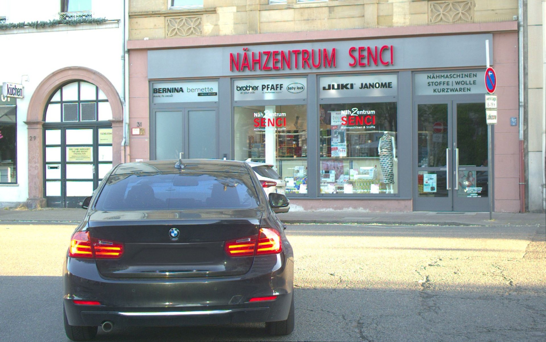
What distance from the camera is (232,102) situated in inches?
1025

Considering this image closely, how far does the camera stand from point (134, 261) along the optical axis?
6777 millimetres

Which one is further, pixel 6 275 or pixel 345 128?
pixel 345 128

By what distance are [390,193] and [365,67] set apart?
350 cm

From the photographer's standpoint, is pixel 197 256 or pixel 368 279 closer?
pixel 197 256

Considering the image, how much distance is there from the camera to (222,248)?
6814mm

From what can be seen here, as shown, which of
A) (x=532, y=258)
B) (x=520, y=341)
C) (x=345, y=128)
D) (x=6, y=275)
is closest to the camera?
(x=520, y=341)

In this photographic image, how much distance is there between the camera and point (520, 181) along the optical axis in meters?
23.6

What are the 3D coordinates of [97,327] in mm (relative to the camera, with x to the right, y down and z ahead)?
(-1203, 1100, 6743)

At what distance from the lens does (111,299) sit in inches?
266

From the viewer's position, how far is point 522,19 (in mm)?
23630

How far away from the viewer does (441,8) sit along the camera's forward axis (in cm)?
2428

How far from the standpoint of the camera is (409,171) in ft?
80.4

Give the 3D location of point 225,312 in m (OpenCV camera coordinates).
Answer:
(-0.31, 0.99, 6.69)

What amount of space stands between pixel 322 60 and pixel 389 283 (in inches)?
588

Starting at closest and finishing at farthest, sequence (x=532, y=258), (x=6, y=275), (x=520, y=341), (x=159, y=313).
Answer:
(x=159, y=313) → (x=520, y=341) → (x=6, y=275) → (x=532, y=258)

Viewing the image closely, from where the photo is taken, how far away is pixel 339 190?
82.8ft

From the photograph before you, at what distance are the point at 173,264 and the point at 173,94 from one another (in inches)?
807

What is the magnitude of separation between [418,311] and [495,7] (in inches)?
640

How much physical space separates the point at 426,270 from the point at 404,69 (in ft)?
44.0

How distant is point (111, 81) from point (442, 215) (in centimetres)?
1009

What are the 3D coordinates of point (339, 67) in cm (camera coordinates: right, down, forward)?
(177, -254, 2500)

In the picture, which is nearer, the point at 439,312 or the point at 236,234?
the point at 236,234
